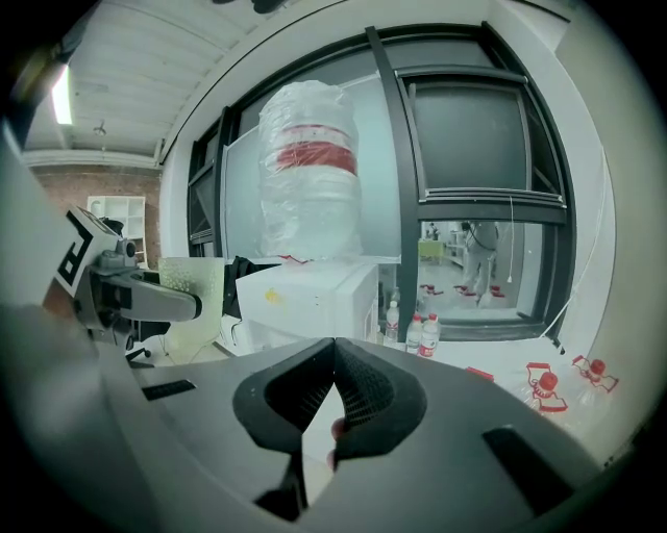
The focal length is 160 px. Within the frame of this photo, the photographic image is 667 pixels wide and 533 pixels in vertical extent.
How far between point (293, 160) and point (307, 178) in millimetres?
53

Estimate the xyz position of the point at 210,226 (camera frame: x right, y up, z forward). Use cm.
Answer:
(-146.8, 40.2, 152.9)

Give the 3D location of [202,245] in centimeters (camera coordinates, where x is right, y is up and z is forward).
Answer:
(-176.9, 20.9, 172.1)

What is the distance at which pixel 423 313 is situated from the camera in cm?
91.1

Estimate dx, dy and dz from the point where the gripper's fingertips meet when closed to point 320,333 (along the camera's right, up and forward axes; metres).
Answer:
(-0.021, -0.076, 0.157)

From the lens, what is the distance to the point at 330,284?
0.855 feet

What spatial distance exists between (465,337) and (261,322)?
938 mm

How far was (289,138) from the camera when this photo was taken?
0.27 meters

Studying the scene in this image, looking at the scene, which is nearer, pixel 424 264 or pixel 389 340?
pixel 389 340

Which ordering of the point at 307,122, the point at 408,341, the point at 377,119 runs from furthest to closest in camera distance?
the point at 377,119
the point at 408,341
the point at 307,122

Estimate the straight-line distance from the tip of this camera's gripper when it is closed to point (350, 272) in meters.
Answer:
0.23

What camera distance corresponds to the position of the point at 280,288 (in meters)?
0.28

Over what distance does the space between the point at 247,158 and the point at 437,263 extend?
169.6 centimetres

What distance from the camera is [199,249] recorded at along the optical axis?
1741mm

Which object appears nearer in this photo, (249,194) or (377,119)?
(377,119)

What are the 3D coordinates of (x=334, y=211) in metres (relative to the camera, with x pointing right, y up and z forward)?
(-0.004, 0.098, 0.306)

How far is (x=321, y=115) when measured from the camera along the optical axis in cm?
26.2

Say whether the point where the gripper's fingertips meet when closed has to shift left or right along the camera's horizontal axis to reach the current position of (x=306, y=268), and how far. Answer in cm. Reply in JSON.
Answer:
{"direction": "left", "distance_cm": 6.1}

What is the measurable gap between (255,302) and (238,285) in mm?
74

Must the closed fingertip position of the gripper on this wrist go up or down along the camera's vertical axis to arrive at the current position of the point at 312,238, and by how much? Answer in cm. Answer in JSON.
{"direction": "up", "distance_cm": 9.5}

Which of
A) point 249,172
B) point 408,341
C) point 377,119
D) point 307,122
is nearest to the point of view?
point 307,122

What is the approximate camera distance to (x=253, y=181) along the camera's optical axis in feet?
3.75

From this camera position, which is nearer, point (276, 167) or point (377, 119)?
point (276, 167)

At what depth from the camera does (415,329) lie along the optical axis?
0.59 m

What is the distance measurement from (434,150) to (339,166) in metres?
0.68

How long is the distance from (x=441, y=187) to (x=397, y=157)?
0.819 feet

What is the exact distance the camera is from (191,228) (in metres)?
1.74
